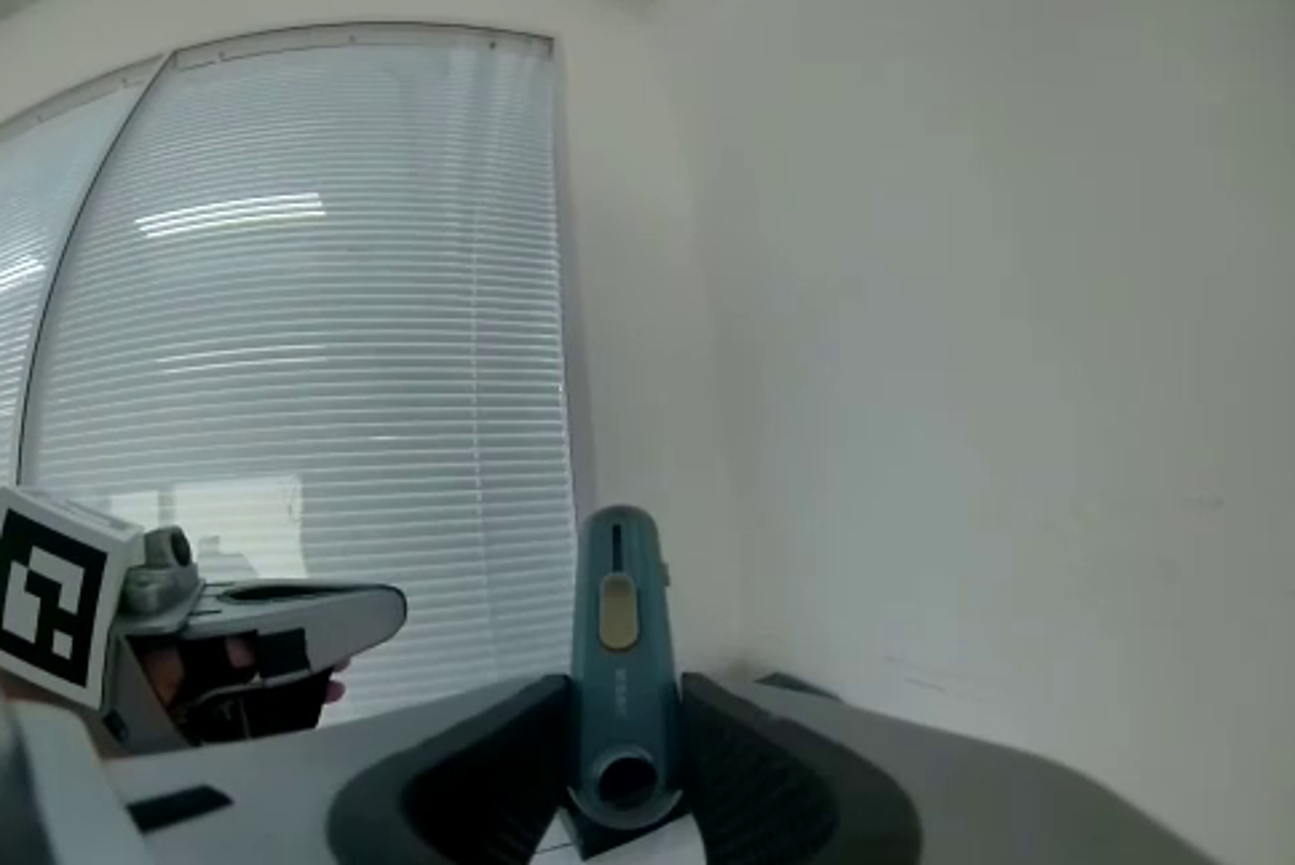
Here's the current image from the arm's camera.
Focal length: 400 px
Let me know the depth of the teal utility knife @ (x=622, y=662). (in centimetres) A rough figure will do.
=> 10
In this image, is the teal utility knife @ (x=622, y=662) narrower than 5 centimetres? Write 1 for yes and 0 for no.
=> 1
